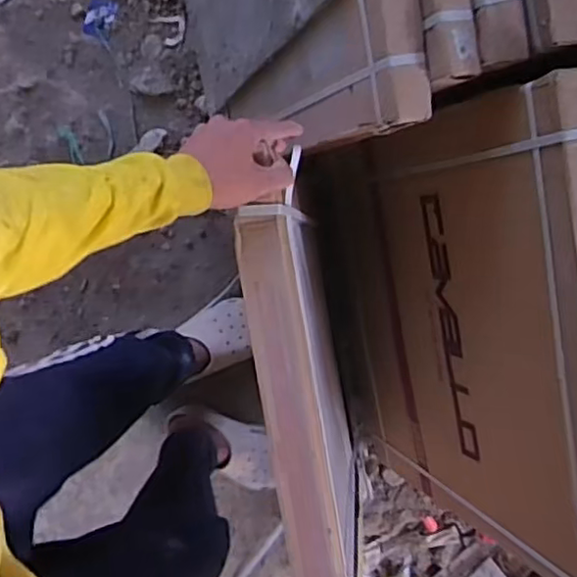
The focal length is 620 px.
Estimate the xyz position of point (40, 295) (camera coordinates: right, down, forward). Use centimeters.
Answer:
(-47.8, 1.3, 126.3)

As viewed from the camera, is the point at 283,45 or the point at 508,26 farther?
the point at 283,45

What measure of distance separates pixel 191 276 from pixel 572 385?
0.765m

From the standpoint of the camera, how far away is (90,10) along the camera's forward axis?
3.892ft

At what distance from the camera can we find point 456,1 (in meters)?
0.606

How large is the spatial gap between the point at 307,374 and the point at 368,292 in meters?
0.475

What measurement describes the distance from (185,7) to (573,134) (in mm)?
826

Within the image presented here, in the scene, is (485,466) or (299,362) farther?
(485,466)

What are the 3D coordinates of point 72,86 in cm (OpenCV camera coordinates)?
(-39.8, -37.7, 119.8)

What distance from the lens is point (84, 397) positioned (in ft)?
2.535

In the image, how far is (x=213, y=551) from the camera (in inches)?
31.53

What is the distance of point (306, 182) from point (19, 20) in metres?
0.604

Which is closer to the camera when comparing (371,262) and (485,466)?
(485,466)

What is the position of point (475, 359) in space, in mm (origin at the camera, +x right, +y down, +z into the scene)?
(254, 96, 827)

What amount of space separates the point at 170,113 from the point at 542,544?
946 mm

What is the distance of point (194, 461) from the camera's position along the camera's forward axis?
1027mm

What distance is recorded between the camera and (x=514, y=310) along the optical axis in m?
0.728

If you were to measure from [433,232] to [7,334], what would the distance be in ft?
2.844

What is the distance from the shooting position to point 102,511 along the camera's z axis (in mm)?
1297

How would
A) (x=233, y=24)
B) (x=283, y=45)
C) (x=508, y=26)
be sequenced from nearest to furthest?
(x=508, y=26) < (x=283, y=45) < (x=233, y=24)

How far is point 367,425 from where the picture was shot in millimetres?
1218

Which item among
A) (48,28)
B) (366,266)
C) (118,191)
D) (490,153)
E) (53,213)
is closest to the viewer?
(53,213)

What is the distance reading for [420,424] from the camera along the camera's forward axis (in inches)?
39.92
